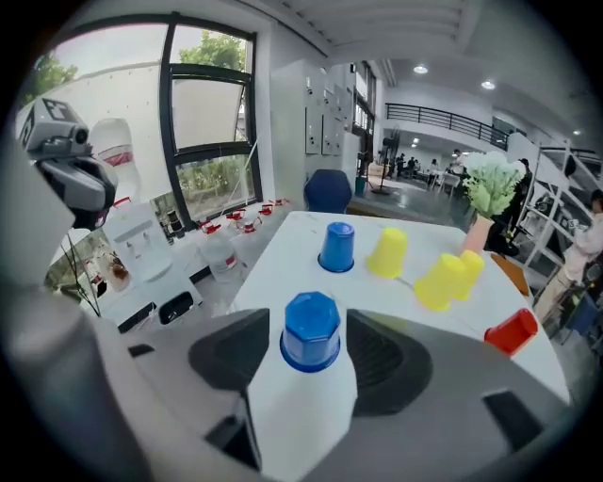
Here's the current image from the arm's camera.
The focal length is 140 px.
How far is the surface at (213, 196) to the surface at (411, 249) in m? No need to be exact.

about 1.79 meters

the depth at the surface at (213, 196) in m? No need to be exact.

about 1.41 meters

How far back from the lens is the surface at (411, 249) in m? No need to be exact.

about 0.32 meters

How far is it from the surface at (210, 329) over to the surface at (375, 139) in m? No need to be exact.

about 6.60 meters

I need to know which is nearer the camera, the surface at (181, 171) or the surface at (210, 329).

the surface at (210, 329)

